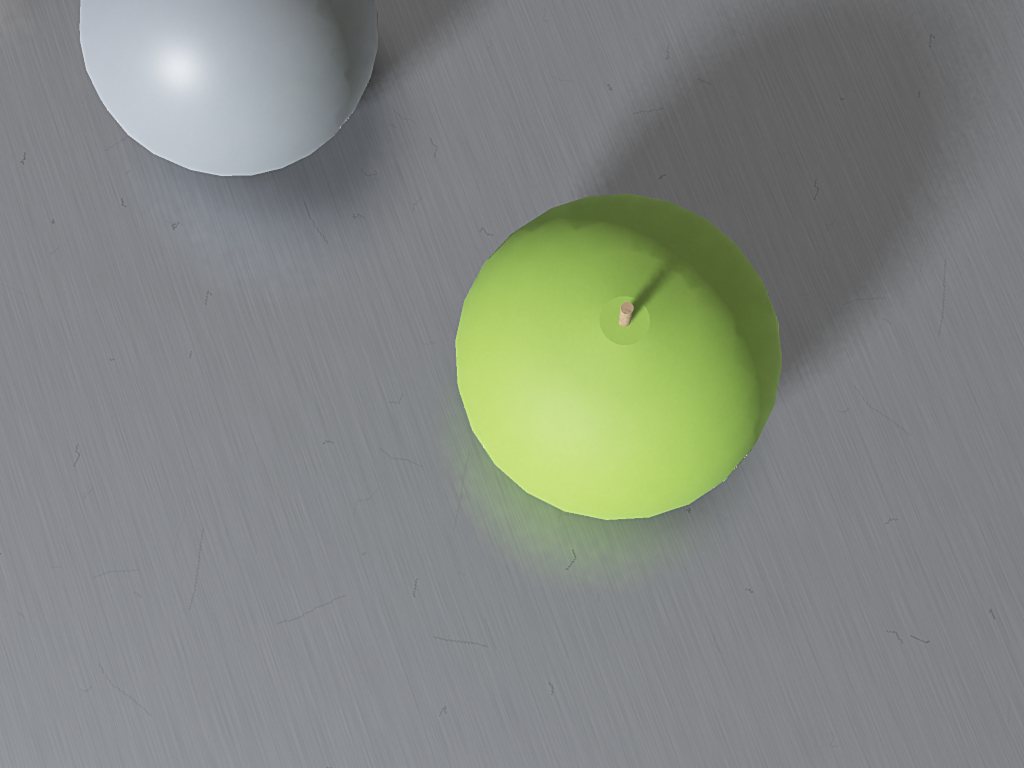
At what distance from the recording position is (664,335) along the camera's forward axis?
0.371 m

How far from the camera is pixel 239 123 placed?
0.397m

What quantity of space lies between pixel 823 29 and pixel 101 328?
0.189 m

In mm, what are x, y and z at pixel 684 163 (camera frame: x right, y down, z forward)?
(42, -53, 446)

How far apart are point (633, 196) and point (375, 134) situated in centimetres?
8.2

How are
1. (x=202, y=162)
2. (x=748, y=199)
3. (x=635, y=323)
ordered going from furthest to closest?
1. (x=748, y=199)
2. (x=202, y=162)
3. (x=635, y=323)

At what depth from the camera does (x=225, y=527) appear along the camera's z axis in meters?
0.429

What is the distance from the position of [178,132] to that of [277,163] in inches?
0.98

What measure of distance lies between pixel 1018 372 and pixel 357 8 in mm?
174

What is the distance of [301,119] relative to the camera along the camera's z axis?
1.321ft

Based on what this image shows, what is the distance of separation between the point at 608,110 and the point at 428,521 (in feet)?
0.357

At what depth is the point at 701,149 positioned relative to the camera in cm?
44.6

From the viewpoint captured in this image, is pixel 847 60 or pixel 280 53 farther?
pixel 847 60

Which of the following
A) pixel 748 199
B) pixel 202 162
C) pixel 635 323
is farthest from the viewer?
pixel 748 199

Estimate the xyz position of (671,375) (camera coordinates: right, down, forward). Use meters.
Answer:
(0.032, -0.002, 0.370)

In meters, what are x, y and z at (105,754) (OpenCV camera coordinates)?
(-0.092, 0.084, 0.418)

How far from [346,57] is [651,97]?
84mm

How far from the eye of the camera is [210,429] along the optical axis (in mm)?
434

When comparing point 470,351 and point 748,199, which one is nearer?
point 470,351

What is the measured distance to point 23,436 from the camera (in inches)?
17.08

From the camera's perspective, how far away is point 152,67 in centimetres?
39.1

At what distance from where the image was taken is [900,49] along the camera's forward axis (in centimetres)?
45.1
